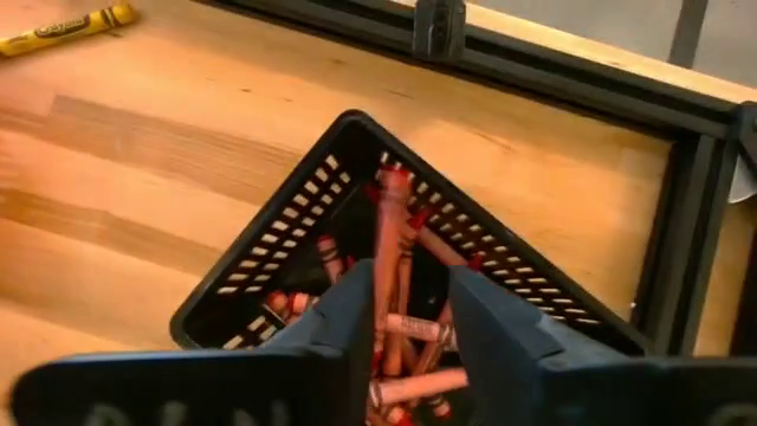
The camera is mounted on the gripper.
In gripper coordinates, how is the yellow crayon offset from the fingertips in millimetres? A rough figure will do. 188 millimeters to the left, 73 millimeters up, 125 millimeters forward
Check whether the black basket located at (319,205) lies right of the TCP. Nope
Advance the TCP 30 millimeters along its approach direction: would it remain short of the black basket? Yep
